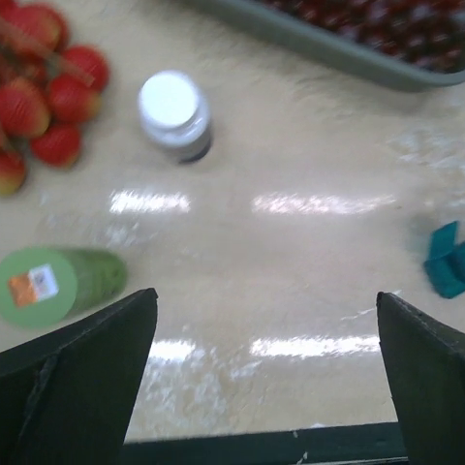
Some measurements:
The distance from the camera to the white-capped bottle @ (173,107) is 25.6 centimeters.
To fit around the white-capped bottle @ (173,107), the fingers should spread 5.0 centimeters.
